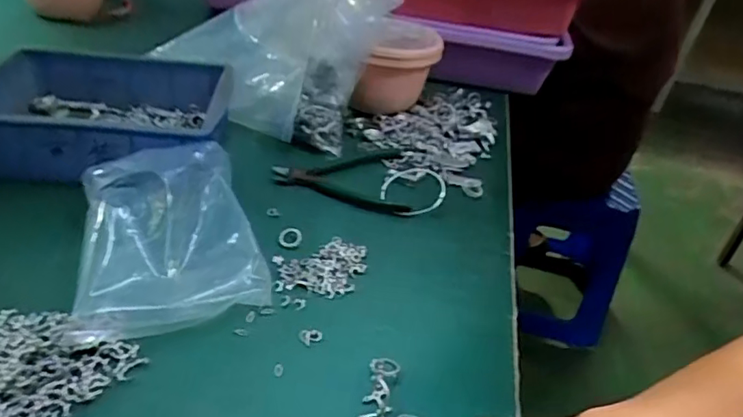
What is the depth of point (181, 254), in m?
0.408
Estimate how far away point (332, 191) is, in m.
0.553
